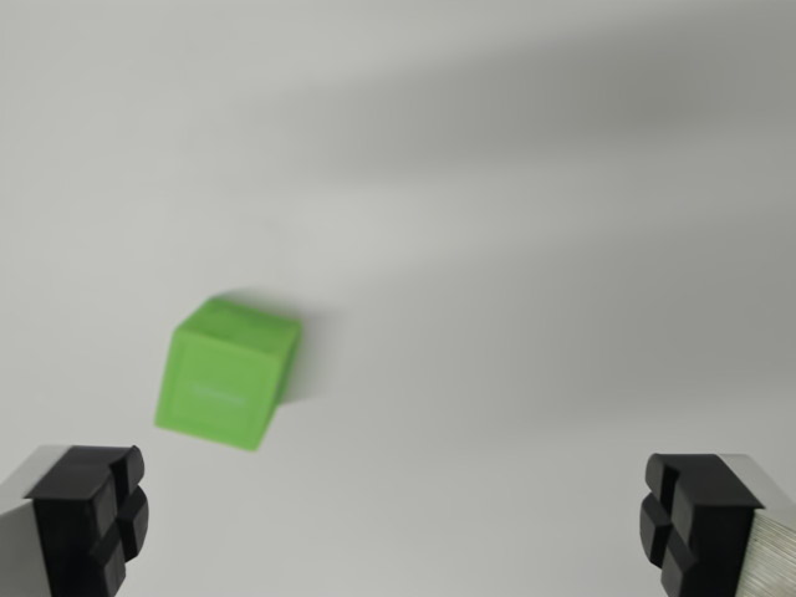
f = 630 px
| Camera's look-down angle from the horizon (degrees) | 73 |
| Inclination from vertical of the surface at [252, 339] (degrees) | 1 |
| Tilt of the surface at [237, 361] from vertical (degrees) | 85 |
